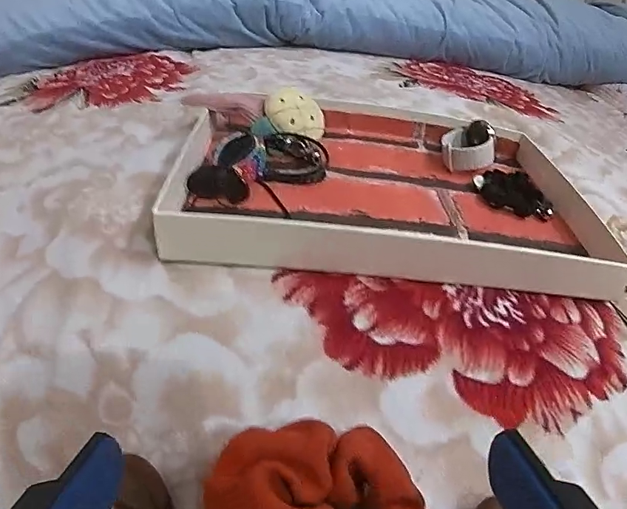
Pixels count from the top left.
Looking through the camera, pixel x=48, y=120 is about 17.8 inches away.
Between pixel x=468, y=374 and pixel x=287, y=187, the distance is 7.8 inches.
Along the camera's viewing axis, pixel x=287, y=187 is 13.8 inches out.
